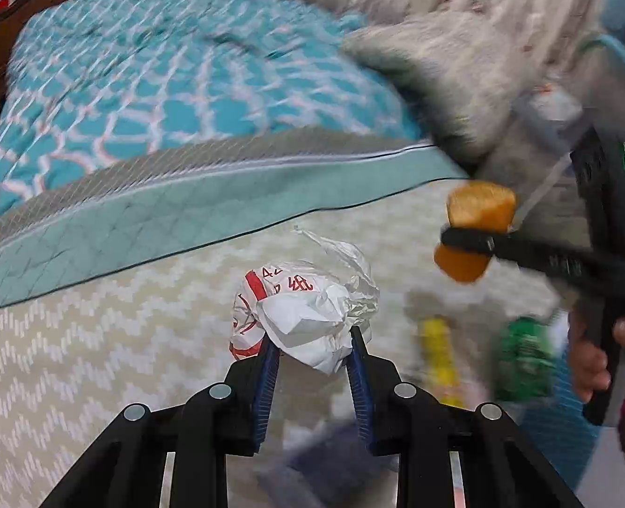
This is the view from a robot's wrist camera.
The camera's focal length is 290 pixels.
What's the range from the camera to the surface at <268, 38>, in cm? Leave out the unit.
69.0
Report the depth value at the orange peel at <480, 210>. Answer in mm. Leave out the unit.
176
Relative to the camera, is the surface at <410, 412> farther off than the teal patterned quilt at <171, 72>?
no
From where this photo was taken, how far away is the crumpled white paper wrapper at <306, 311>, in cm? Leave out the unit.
11.4
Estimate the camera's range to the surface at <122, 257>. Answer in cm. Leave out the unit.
23.4
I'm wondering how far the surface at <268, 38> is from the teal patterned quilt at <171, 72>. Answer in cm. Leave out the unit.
36.3
